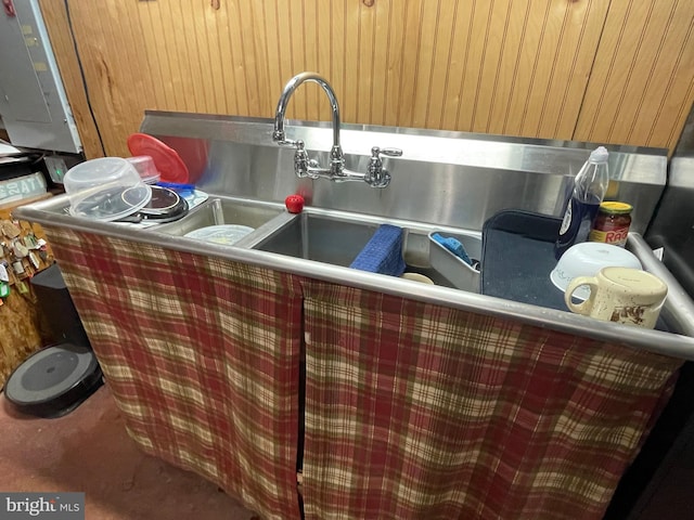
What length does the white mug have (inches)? 5.6 in
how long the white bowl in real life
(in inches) 5.8 in
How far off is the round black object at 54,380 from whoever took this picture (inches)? 53.7 in
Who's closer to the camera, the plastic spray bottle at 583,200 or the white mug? the white mug
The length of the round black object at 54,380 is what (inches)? 11.9 in
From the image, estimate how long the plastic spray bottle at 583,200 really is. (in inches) 9.4 in
